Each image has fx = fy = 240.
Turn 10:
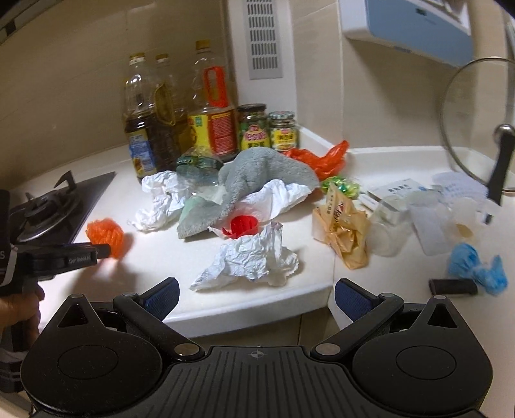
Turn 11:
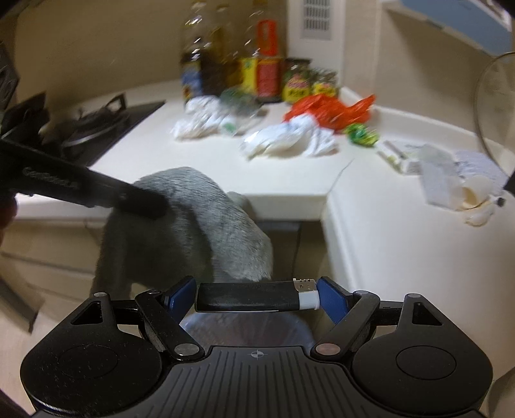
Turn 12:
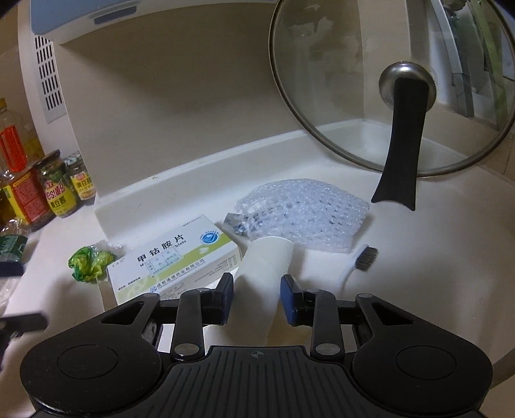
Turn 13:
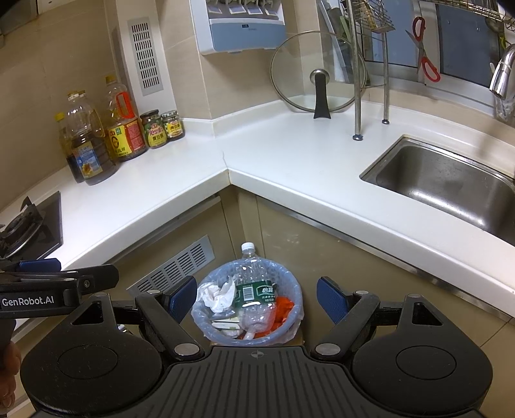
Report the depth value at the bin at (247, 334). 47.1 cm
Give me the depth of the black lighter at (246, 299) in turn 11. 12.0 cm
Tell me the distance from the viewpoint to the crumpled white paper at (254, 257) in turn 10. 20.9 cm
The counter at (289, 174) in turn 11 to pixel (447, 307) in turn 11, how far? 23.2 cm
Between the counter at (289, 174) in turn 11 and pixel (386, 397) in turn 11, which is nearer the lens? Pixel (386, 397) in turn 11
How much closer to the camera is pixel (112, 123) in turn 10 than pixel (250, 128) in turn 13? 13.8 cm
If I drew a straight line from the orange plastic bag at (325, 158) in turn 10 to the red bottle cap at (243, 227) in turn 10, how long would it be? 18.6 cm
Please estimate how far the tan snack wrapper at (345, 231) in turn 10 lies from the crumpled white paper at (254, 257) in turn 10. 10.4 cm
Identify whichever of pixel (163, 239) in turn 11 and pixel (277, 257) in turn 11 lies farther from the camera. Pixel (277, 257) in turn 11
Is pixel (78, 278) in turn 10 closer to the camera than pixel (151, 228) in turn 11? No
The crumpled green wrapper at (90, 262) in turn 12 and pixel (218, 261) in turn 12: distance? 14.8 cm
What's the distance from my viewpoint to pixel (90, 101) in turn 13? 51.0 cm
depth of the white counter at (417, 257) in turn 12 19.6 cm
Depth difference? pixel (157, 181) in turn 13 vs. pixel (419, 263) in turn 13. 27.7 cm
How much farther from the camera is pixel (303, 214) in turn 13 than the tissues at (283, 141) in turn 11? 11.6 cm
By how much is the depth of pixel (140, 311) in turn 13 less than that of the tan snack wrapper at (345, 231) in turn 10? 16.4 cm
